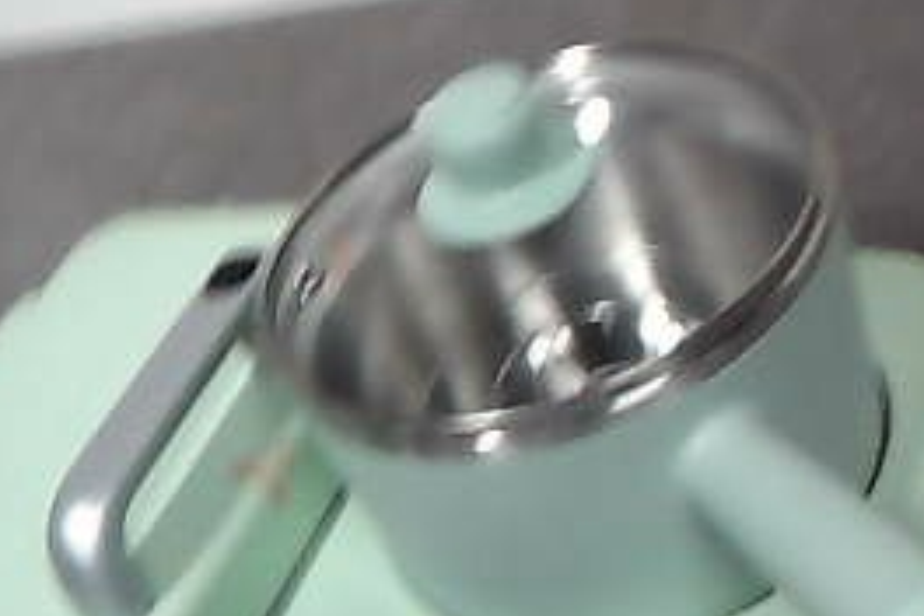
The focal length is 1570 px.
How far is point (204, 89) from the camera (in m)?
0.90
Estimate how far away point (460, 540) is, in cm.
40.9
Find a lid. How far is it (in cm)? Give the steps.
Position in the image: (586, 229)
Opposite edges: (338, 425), (767, 76)
Size in the image = sqrt((767 - 338)^2 + (425 - 76)^2) = 553 px
True size: about 14.9 cm
Distance from the camera = focal length * true size / size in the image = 1570 * 14.9 / 553 = 42.3 cm
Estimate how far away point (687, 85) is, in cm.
43.7
